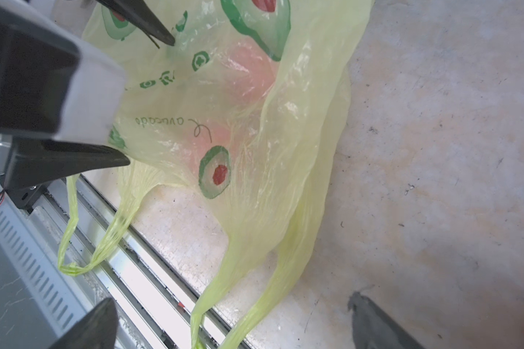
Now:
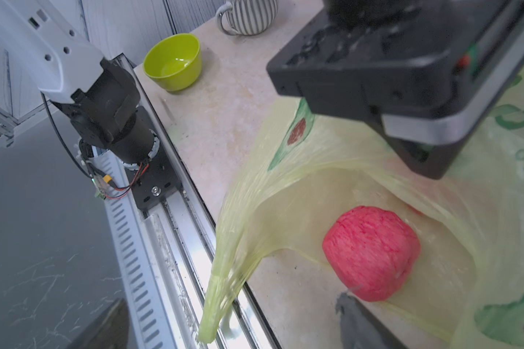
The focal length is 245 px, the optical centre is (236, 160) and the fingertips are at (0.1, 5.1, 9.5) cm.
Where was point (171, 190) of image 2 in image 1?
[50, 178]
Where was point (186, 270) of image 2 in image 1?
[82, 244]
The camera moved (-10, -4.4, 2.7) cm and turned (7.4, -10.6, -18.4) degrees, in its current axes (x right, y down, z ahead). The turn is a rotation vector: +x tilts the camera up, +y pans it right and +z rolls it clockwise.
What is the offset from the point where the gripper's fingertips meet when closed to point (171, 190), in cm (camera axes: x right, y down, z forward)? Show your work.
Same point in image 1: (50, 178)
Lens distortion: small
Corrected for the turn = (50, 178) rotated by (-7.4, 10.6, 18.4) degrees = (111, 159)
Disparity in x = 111 - 171 = -60 px
Pixels from centre = 111 - 236 = -125 px
Depth = (focal length * move right - pixels from centre * move ahead) / disparity = (245 * (-10) - (-125) * 2.7) / (-60) = (-2450 - (-337.5)) / (-60) = -2112.5 / (-60) = 35.2 cm
Right of the camera ≈ -9.3 cm
Down from the camera ≈ 4.0 cm
Offset = (right, down, depth) - fingertips = (-9.3, 4.0, 35.2) - (0.1, 5.1, 9.5) = (-9.4, -1.1, 25.7) cm
Between the fingers? no
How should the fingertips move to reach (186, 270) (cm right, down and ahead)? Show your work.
Same point in image 1: (82, 244)
Lens distortion: small
Corrected for the turn = (82, 244) rotated by (-7.4, 10.6, 18.4) degrees = (113, 226)
Disparity in x = 113 - 186 = -73 px
Pixels from centre = 113 - 236 = -123 px
Depth = (focal length * move right - pixels from centre * move ahead) / disparity = (245 * (-10) - (-123) * 2.7) / (-73) = (-2450 - (-332.1)) / (-73) = -2117.9 / (-73) = 29.0 cm
Right of the camera ≈ -5.9 cm
Down from the camera ≈ 12.2 cm
Offset = (right, down, depth) - fingertips = (-5.9, 12.2, 29.0) - (0.1, 5.1, 9.5) = (-6.0, 7.1, 19.5) cm
Between the fingers? no
